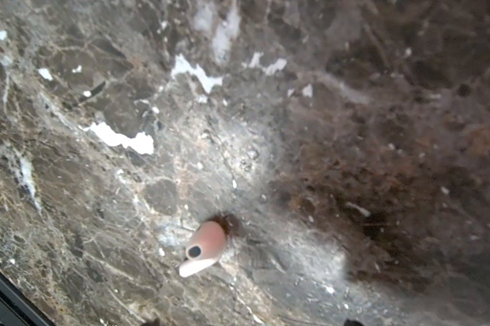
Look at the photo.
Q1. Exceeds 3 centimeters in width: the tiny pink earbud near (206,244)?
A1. no

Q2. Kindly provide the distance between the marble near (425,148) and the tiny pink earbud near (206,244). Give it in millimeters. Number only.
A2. 78

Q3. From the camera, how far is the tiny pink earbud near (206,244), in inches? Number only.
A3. 4.3

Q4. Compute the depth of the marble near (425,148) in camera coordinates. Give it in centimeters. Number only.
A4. 8.8

